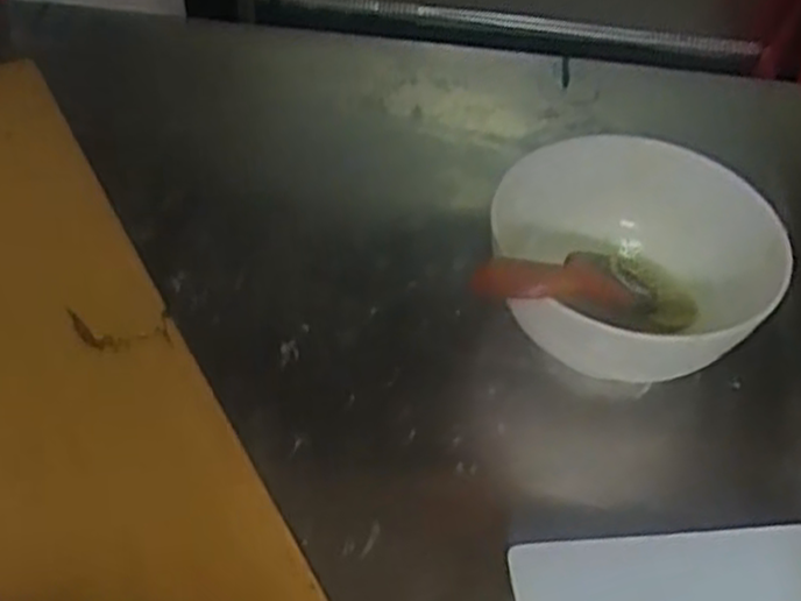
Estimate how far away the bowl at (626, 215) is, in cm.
48.1
